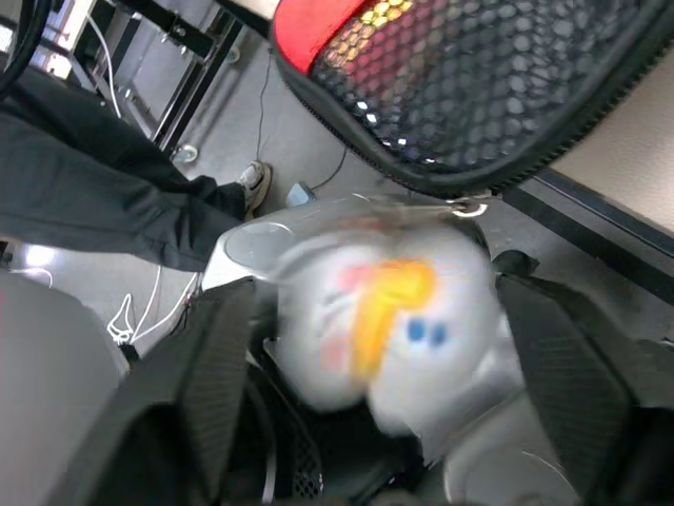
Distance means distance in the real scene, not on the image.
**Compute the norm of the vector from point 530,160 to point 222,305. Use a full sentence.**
Point 222,305 lies at a distance from point 530,160 of about 8.3 cm.

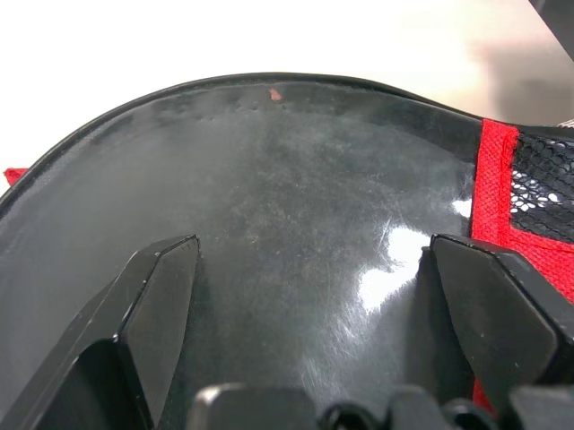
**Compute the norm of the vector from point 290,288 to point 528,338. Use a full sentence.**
Point 528,338 lies at a distance from point 290,288 of about 5.8 cm.

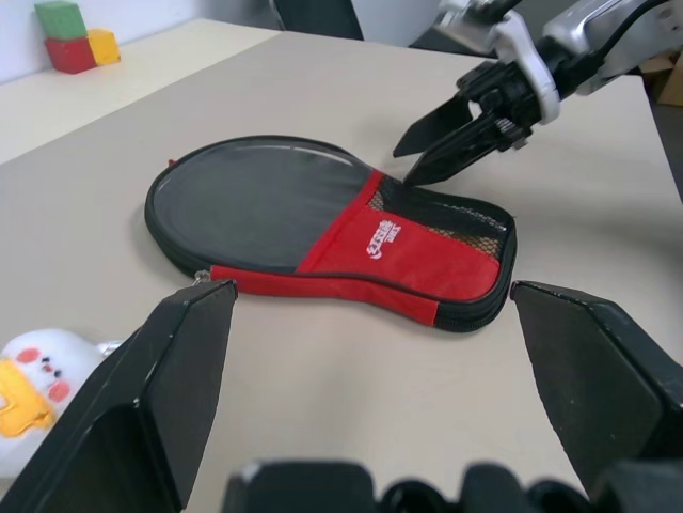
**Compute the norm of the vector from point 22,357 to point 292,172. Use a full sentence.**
Point 292,172 lies at a distance from point 22,357 of about 23.5 cm.

